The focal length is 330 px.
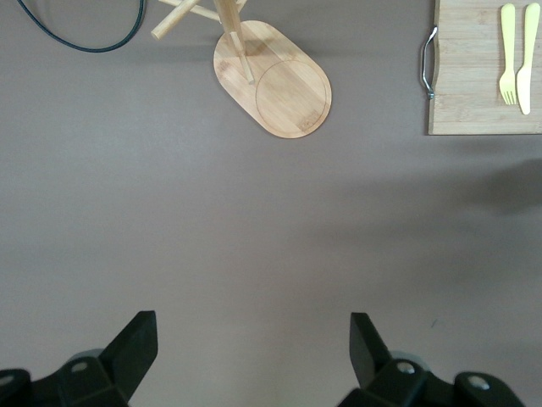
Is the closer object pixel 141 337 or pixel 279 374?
pixel 141 337

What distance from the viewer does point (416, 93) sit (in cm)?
56.8

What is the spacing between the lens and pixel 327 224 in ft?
1.97

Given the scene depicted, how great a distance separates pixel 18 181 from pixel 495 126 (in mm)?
843

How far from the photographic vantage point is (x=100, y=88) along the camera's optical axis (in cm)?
55.6

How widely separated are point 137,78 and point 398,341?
680 mm

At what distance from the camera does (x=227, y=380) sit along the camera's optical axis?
640mm

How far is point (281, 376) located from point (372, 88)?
0.56 meters

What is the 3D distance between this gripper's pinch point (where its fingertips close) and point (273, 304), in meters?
0.47

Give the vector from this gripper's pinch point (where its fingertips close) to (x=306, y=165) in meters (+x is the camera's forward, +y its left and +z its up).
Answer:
(0.418, -0.069, 0.135)

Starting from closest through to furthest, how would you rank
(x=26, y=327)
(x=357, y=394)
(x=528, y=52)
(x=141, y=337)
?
(x=357, y=394) < (x=141, y=337) < (x=528, y=52) < (x=26, y=327)

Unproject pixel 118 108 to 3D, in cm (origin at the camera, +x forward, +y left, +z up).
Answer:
(56.1, 26.6, 16.9)

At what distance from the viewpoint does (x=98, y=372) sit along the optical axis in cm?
10.3

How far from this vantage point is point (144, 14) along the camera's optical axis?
0.54 m

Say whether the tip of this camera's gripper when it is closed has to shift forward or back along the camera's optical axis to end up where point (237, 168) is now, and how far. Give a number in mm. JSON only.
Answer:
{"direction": "forward", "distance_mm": 416}

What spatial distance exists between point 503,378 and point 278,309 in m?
0.48

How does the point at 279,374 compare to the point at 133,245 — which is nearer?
the point at 133,245

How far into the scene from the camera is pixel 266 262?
60.7 centimetres

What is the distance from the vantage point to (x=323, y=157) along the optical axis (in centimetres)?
58.1

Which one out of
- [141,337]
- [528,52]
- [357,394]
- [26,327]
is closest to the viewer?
[357,394]

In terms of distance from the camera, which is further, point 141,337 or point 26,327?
point 26,327

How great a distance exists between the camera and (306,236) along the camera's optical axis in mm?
602

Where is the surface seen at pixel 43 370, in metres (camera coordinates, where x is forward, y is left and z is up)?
(0.628, 0.444, -0.314)

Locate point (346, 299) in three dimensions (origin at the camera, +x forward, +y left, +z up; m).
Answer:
(0.621, -0.139, -0.175)

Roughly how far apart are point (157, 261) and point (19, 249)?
0.25 meters

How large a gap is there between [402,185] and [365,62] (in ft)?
0.73

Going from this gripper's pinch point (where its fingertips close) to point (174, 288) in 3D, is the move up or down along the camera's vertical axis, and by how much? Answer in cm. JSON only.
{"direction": "down", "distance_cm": 9.0}
